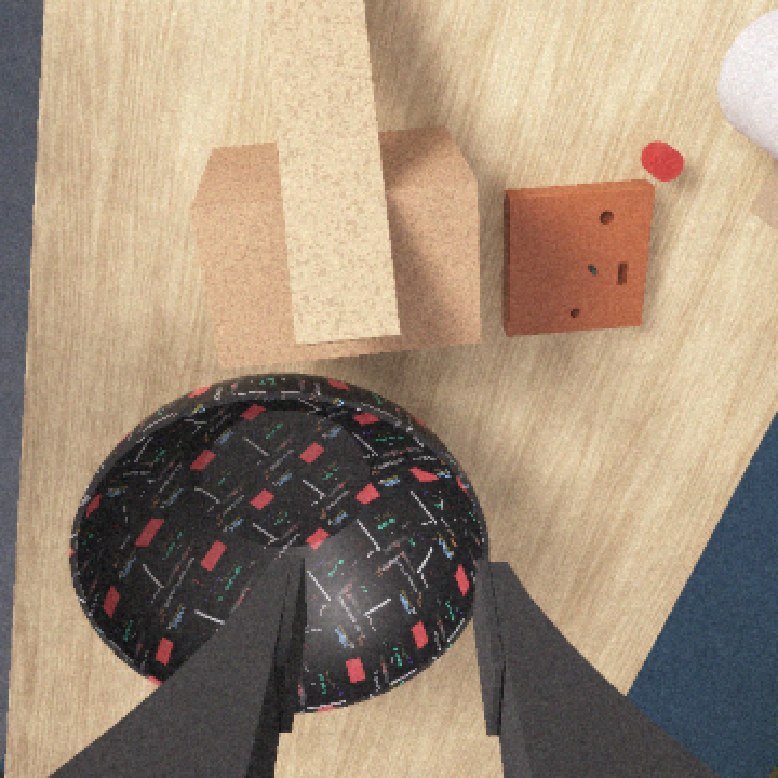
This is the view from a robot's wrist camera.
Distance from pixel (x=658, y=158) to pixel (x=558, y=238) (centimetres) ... 7.2
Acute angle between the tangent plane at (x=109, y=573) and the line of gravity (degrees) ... 22
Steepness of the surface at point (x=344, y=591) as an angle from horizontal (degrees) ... 44
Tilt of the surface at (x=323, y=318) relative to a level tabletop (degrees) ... 38
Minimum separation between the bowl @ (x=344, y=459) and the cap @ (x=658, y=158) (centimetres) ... 20.0
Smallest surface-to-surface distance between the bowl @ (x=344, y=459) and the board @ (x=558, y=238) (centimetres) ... 8.2
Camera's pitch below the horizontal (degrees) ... 60
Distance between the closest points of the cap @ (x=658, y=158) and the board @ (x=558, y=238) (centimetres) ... 0.5
